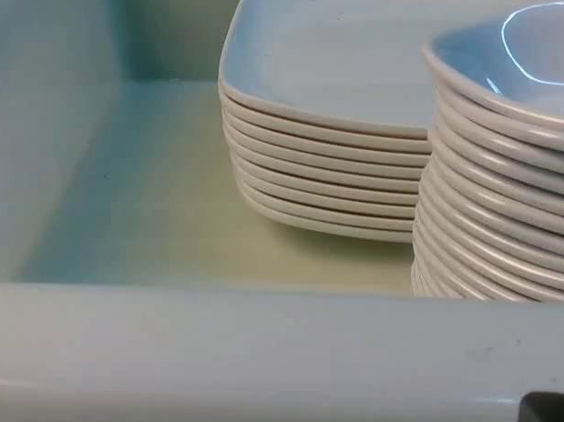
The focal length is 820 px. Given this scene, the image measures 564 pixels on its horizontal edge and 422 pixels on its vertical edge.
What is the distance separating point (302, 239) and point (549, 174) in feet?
0.673

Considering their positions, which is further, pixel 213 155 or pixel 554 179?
pixel 213 155

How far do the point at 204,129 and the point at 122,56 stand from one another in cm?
9.7

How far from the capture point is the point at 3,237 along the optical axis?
378 millimetres

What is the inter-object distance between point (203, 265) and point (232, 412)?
0.278m

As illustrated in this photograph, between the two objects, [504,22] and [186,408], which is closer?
[186,408]

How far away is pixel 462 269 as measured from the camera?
0.925ft

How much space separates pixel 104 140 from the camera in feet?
1.719

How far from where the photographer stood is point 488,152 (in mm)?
249

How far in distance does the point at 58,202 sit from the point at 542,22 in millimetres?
269

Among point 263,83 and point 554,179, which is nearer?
point 554,179

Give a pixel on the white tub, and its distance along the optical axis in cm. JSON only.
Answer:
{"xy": [145, 352], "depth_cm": 14.3}

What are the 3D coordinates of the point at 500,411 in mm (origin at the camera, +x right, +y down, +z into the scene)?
(35, 32, 130)

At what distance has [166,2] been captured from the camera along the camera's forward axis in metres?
0.587

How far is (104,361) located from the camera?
0.463 feet

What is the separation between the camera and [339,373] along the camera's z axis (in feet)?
0.448

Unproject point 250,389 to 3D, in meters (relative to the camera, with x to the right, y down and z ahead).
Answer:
(-0.005, 0.030, 0.136)

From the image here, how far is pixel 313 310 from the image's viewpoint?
0.150 meters
